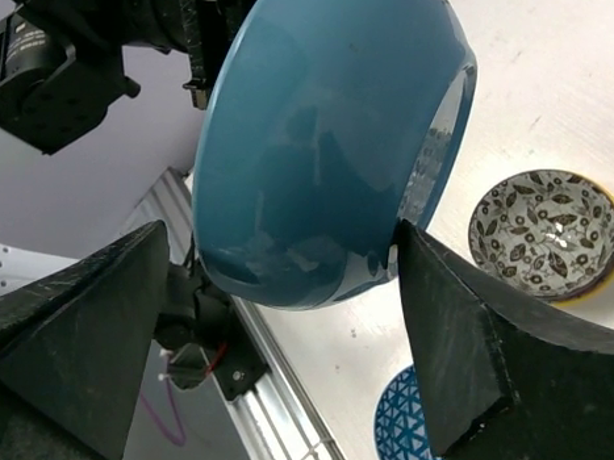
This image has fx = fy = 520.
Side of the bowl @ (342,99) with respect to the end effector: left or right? right
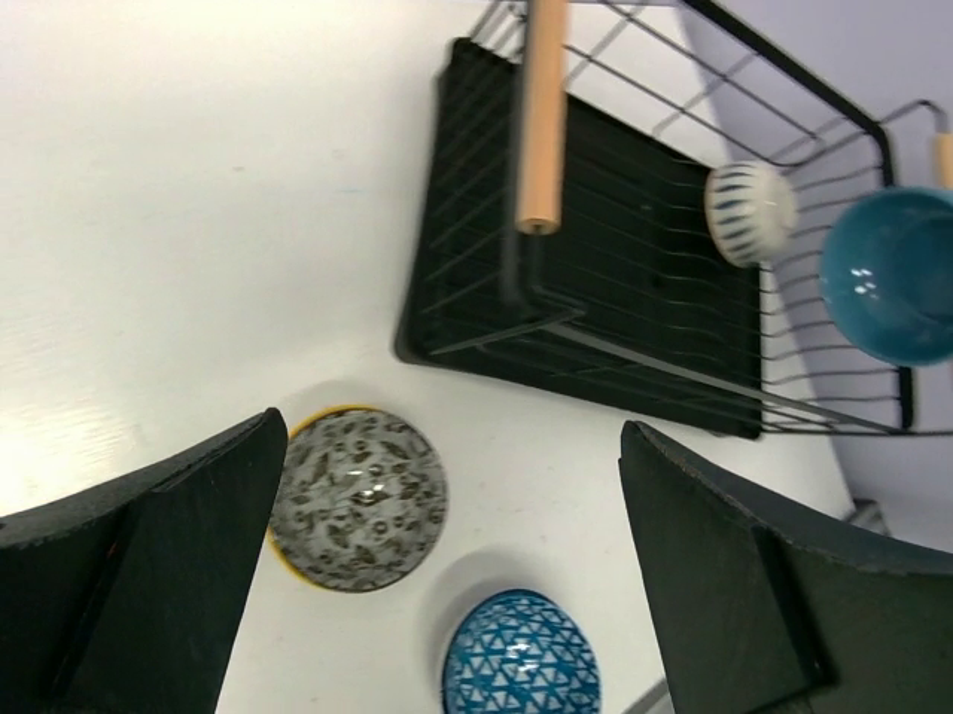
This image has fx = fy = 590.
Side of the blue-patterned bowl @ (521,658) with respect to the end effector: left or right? right
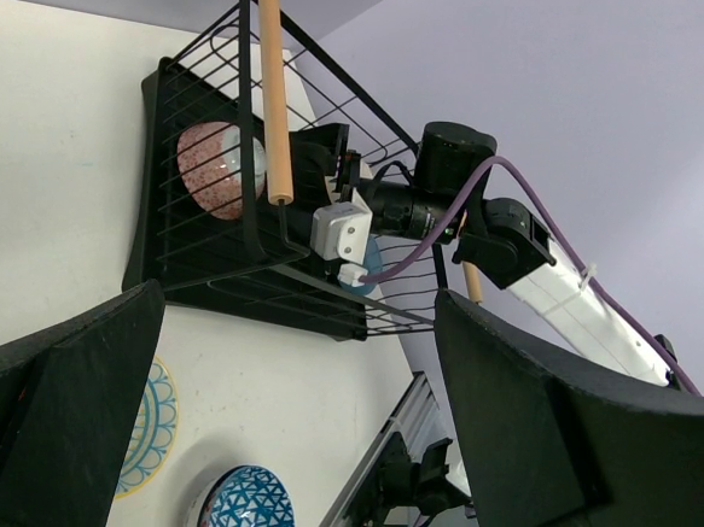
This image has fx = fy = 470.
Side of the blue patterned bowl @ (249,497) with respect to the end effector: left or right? left
